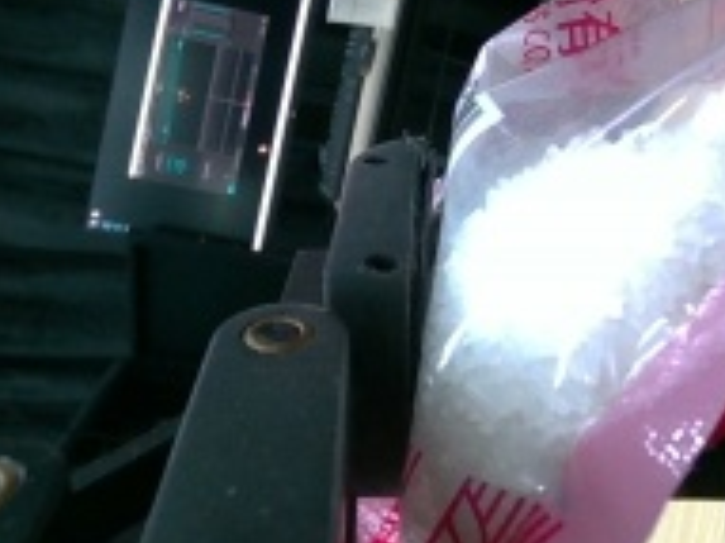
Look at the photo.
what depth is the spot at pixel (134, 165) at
~1.685 metres
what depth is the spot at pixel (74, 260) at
~2.103 metres
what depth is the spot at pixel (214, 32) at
~1.639 metres
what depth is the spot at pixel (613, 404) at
~0.066 metres
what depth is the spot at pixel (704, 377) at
~0.061 metres
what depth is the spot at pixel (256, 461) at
~0.062 metres
